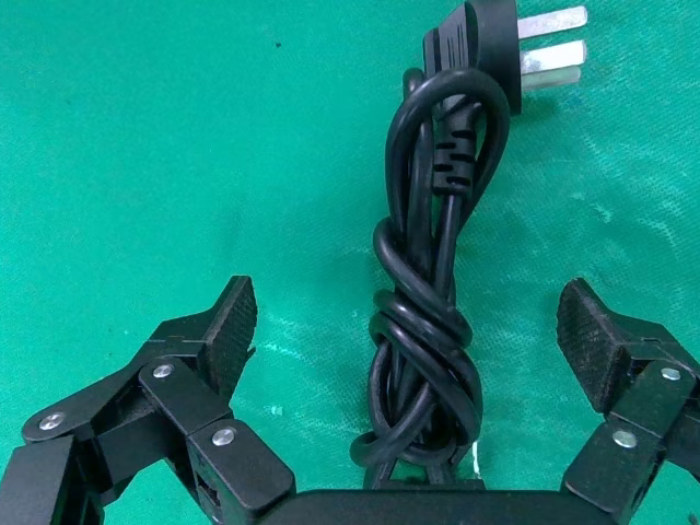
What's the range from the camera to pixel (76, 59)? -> 21.6 cm
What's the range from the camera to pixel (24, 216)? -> 22.7 cm
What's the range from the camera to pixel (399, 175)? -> 15.0 cm
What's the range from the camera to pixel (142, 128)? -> 21.1 cm
